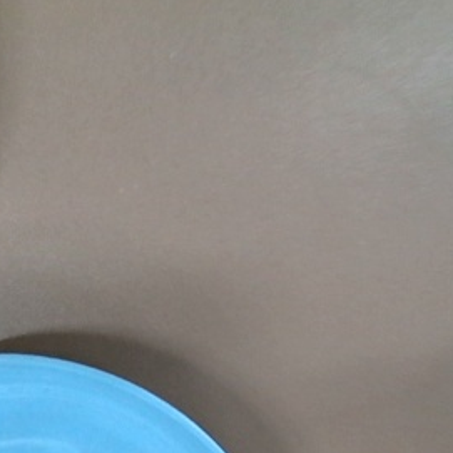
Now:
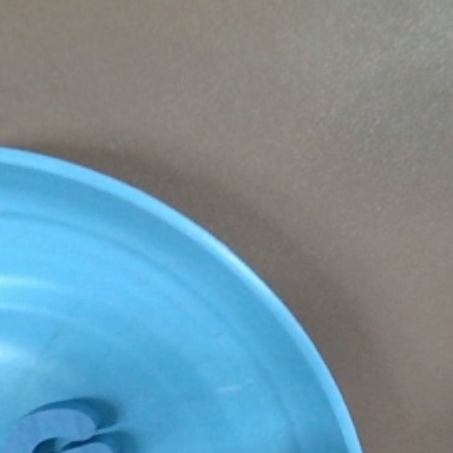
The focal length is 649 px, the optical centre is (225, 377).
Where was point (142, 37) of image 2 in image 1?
[147, 270]
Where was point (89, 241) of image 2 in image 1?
[107, 405]
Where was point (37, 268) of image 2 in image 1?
[71, 416]
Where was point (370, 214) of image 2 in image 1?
[295, 388]
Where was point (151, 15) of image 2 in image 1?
[153, 257]
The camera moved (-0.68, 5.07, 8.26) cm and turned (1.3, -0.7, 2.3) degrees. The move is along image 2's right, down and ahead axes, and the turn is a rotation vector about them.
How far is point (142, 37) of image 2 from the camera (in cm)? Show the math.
In image 1: (147, 270)
Lens distortion: small
With the camera's turn undone = (147, 270) rotated by (-1.3, 0.7, -2.3) degrees = (151, 288)
Parallax in y = 288 - 37 = 251 px
Pixels from centre = 288 - 377 = -89 px
Depth = (focal length * move down - pixels from centre * move ahead) / parallax = (649 * 5.07 - (-89) * 8.26) / 251 = (3290.43 - (-735.14)) / 251 = 4025.57 / 251 = 16.0 cm
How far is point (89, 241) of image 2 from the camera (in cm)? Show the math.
In image 1: (107, 405)
Lens distortion: small
With the camera's turn undone = (107, 405) rotated by (-1.3, 0.7, -2.3) degrees = (117, 424)
Parallax in y = 424 - 241 = 183 px
Pixels from centre = 424 - 377 = 47 px
Depth = (focal length * move down - pixels from centre * move ahead) / parallax = (649 * 5.07 - 47 * 8.26) / 183 = (3290.43 - 388.22) / 183 = 2902.21 / 183 = 15.9 cm
